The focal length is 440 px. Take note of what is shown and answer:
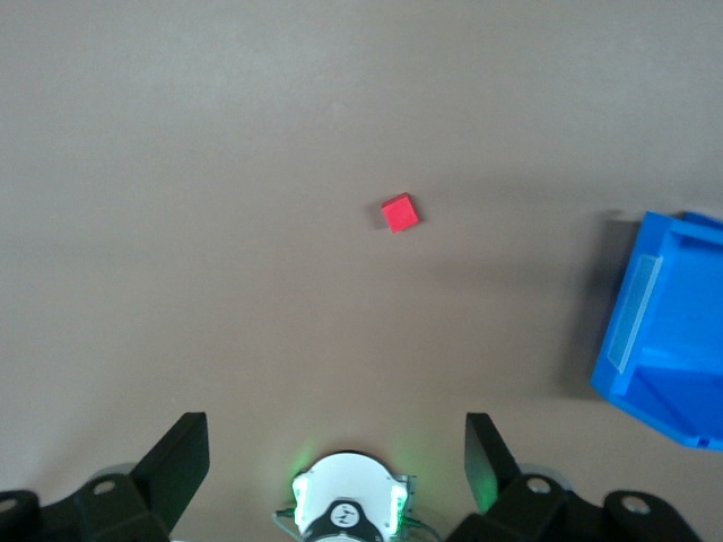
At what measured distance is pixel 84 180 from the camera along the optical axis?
559 mm

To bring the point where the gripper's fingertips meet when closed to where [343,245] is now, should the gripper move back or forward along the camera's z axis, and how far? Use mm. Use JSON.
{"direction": "forward", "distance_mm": 402}

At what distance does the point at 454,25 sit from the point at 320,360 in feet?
1.483

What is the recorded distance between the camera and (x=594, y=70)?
48.2 centimetres

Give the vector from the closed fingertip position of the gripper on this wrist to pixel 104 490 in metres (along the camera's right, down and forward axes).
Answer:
(-0.051, -0.012, -0.062)

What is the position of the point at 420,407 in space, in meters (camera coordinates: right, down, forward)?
(0.081, 0.192, 0.638)

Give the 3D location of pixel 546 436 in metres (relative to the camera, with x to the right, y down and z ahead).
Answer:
(0.267, 0.237, 0.640)

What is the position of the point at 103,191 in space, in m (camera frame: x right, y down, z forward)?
(-0.339, -0.109, 0.562)

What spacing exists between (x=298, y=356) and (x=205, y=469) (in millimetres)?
480

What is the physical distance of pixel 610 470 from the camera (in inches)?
25.69

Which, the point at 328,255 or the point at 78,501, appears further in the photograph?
the point at 328,255

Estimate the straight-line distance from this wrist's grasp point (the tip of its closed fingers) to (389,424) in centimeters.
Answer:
51.5

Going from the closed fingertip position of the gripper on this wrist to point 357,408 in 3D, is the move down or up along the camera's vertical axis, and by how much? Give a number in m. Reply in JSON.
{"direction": "down", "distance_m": 0.133}

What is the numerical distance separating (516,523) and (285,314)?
533 mm

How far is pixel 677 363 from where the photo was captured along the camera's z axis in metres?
0.577

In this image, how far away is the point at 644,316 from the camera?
19.39 inches

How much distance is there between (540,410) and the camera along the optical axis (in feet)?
2.056

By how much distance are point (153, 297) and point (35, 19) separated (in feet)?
1.152

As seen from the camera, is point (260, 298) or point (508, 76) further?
point (260, 298)

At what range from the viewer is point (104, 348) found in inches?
25.24

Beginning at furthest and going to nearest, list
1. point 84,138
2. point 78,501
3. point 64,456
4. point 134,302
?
point 64,456 > point 134,302 > point 84,138 > point 78,501

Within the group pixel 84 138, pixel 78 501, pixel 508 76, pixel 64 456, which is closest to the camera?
pixel 78 501

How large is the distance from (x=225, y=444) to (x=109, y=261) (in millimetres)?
326

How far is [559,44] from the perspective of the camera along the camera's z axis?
47.6cm

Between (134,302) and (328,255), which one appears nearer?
(328,255)

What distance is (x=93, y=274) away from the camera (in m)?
0.603

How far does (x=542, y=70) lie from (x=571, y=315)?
30.5cm
